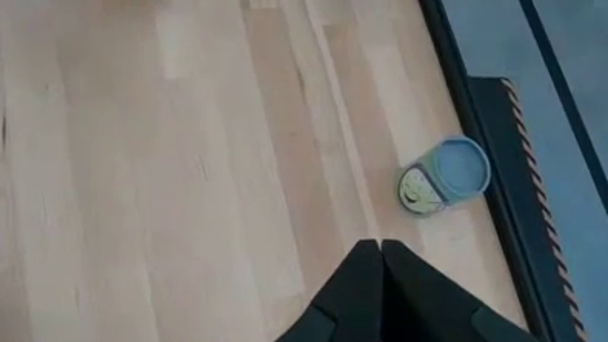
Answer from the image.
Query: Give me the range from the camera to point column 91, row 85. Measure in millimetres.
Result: 482 mm
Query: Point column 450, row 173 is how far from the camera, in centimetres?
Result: 48.0 cm
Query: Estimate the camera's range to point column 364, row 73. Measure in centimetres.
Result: 58.7 cm
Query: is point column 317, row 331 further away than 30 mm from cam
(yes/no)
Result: yes
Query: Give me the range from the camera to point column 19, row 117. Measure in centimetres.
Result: 45.2 cm
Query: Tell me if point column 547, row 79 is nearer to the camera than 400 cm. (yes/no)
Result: yes
